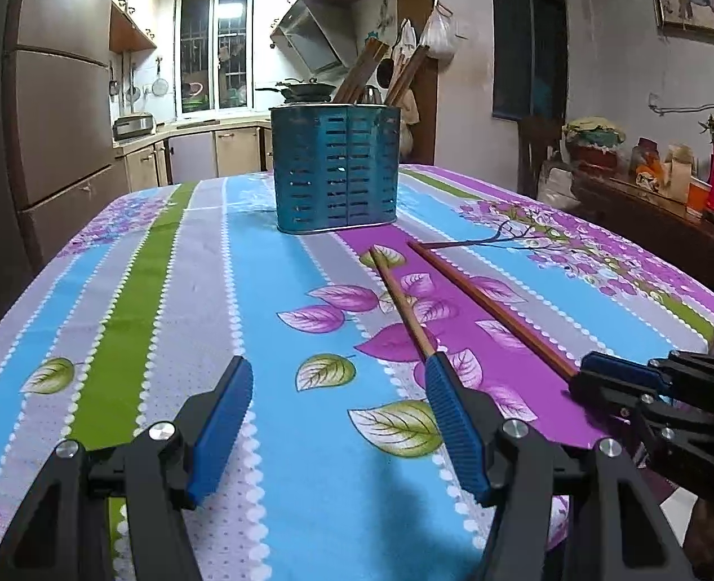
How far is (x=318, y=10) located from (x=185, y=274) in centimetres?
220.8

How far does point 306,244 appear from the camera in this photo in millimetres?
342

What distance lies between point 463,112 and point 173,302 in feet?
5.184

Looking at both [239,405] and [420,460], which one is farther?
[420,460]

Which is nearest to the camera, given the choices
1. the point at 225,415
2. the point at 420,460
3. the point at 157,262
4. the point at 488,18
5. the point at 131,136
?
the point at 225,415

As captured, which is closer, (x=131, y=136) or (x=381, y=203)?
(x=381, y=203)

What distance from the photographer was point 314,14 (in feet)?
5.394

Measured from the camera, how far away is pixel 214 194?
545 mm

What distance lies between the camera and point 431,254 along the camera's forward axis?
323mm

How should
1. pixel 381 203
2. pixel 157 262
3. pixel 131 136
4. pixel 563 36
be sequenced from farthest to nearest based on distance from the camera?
pixel 131 136, pixel 563 36, pixel 381 203, pixel 157 262

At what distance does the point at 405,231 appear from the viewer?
38.4 centimetres

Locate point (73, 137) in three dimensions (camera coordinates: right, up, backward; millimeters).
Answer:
(-715, 384, -590)

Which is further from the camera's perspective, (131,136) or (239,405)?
(131,136)

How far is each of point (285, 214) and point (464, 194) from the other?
1.104 feet

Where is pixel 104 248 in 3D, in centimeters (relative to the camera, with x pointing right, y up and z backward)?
(-30.8, 4.9, -34.0)

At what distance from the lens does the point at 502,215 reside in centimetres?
45.2

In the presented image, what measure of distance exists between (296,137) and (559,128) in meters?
2.030

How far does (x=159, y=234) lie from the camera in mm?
370

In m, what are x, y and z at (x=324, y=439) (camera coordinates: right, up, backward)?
(-0.014, -0.067, -0.147)

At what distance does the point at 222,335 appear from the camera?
211 millimetres

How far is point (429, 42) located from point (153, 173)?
1.670 metres

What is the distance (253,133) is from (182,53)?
125.0cm

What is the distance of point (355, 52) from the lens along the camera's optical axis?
1.880 metres
